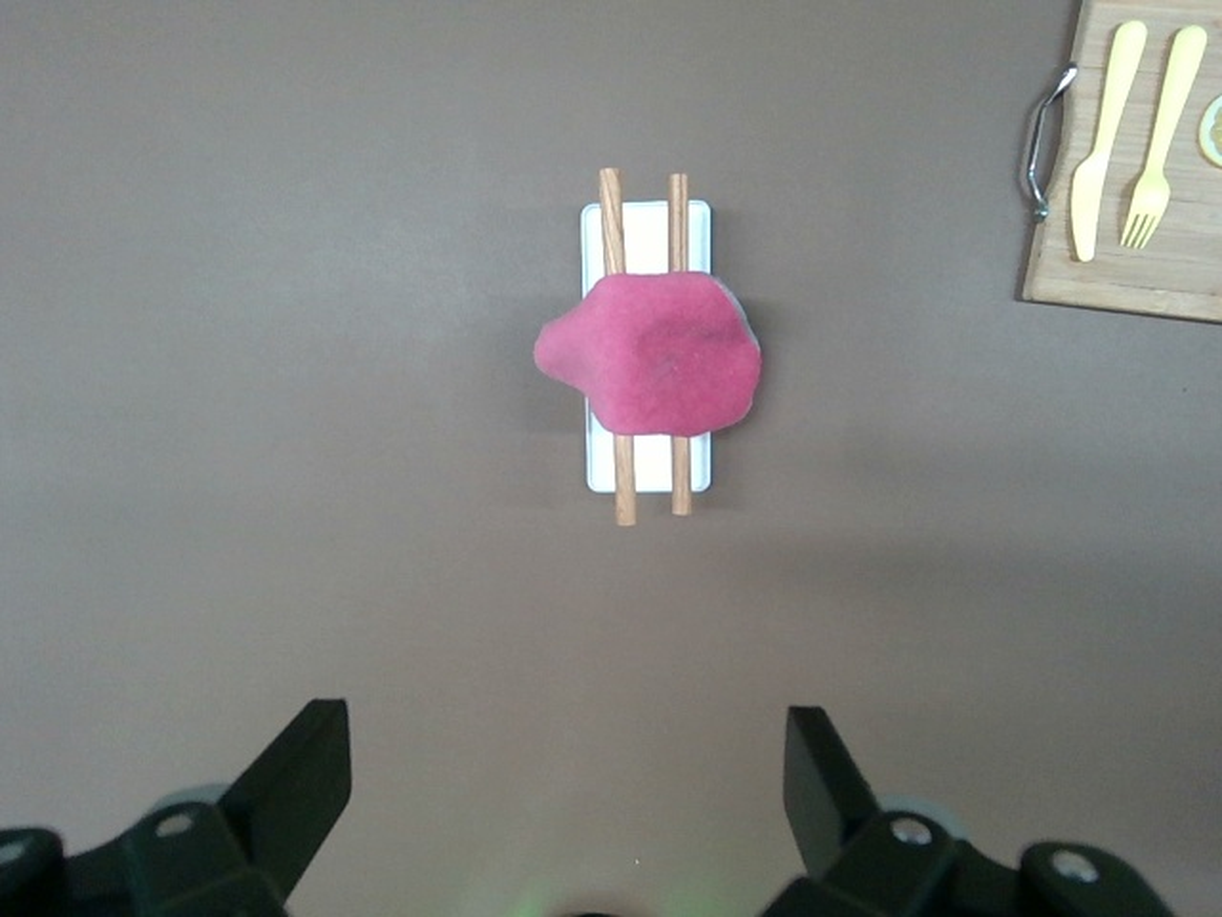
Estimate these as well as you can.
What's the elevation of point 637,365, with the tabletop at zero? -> 0.136 m
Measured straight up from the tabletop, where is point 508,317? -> 0.000 m
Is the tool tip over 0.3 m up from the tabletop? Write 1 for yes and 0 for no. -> 1
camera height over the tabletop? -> 0.641 m
